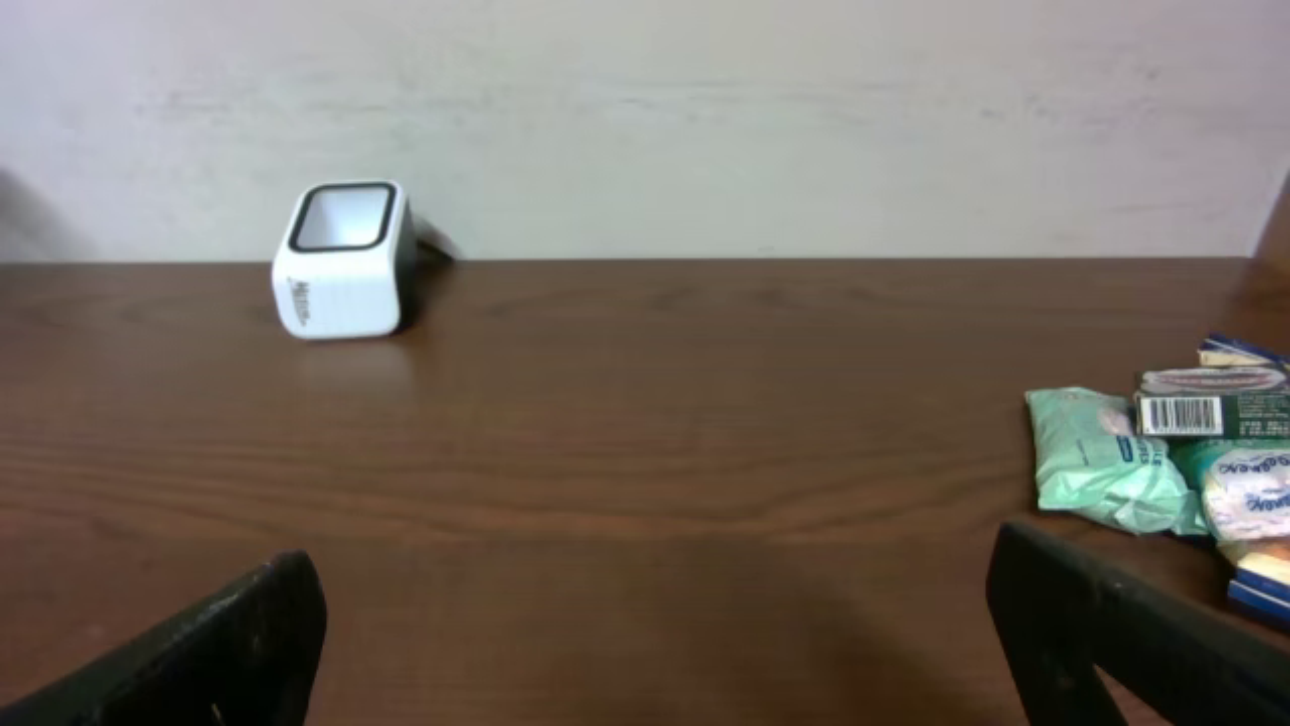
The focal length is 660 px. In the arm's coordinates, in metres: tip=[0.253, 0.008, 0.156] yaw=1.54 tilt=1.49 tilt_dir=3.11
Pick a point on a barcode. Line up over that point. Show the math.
Barcode: at (1184, 412)
Where the gripper would land: below the picture
Offset right in the picture ≈ 0.272 m
Offset up in the picture ≈ 0.206 m
Picture right, in the arm's axes = (cos(yaw), sin(yaw)) = (cos(1.54), sin(1.54)) = (0.031, 1.000)
Picture up, in the arm's axes = (-sin(yaw), cos(yaw)) = (-1.000, 0.031)
Move = offset right × picture right + offset up × picture up = 0.272 × (0.031, 1.000) + 0.206 × (-1.000, 0.031) = (-0.198, 0.278) m
Target = tip + move = (0.253, 0.008) + (-0.198, 0.278) = (0.055, 0.286) m
Distance to move = √((-0.198)² + 0.278²) = 0.341 m
Lined up before moving (within 0.02 m)? 0.341 ≥ 0.02, so no
